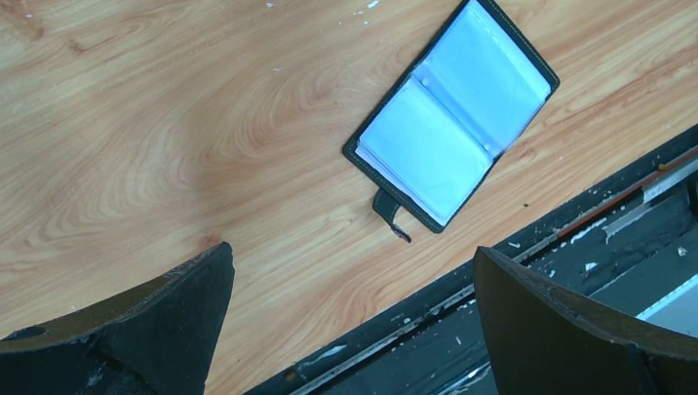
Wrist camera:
<question>Estimate the distance between the camera and the point at (258,200). Report lengths in centimeters. Reply in plain English.</question>
<answer>In this image, the depth of the point at (258,200) is roughly 29.3 centimeters.</answer>
<question>Is the point at (90,21) nearer the camera than the black rail at (608,261), or is it the reverse? Reply in plain English.</question>
<answer>Out of the point at (90,21) and the black rail at (608,261), closest to the camera is the point at (90,21).</answer>
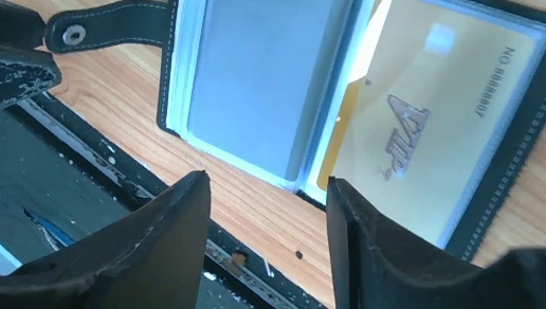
<question>Estimate the distance between the camera and the grey card at (261,67). Report lengths in centimeters. Reply in plain English.</question>
<answer>In this image, the depth of the grey card at (261,67) is roughly 18.1 centimeters.</answer>
<question>Is the yellow-orange credit card at (433,124) nearer the camera than the snap strap at (105,25), or is it the reverse? Reply in plain English.</question>
<answer>Out of the yellow-orange credit card at (433,124) and the snap strap at (105,25), closest to the camera is the yellow-orange credit card.</answer>
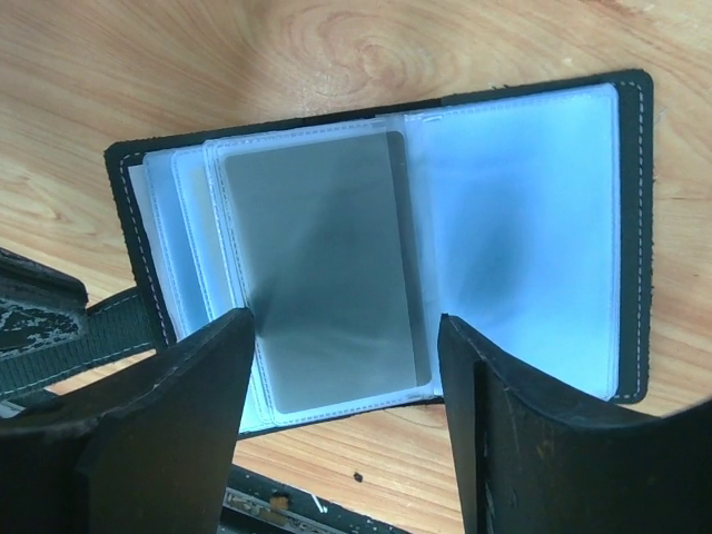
<question>Estimate the distance between the camera and the grey credit card at (325,267). Report lengths in centimeters. Reply in plain English.</question>
<answer>In this image, the depth of the grey credit card at (325,267) is roughly 14.6 centimeters.</answer>
<question>Is the point at (570,299) nearer the camera than the point at (96,231), or is it the reverse? Reply in plain English.</question>
<answer>Out of the point at (570,299) and the point at (96,231), closest to the camera is the point at (570,299).</answer>
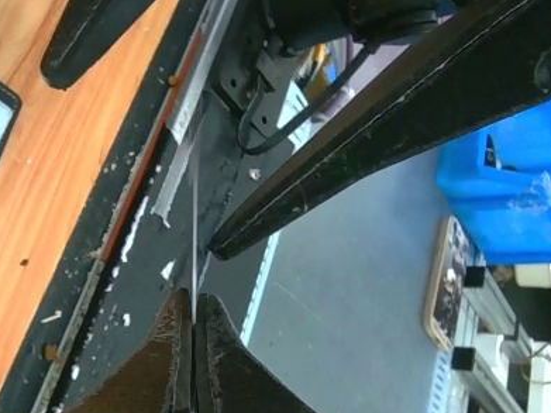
<question>Estimate the distance between the camera and the point at (344,296). Report lengths in centimeters. Reply in plain English.</question>
<answer>In this image, the depth of the point at (344,296) is roughly 53.9 centimeters.</answer>
<question>Is the point at (541,35) nearer the camera than the point at (181,403), or is it the reverse? Reply in plain English.</question>
<answer>Out of the point at (541,35) and the point at (181,403), closest to the camera is the point at (181,403).</answer>
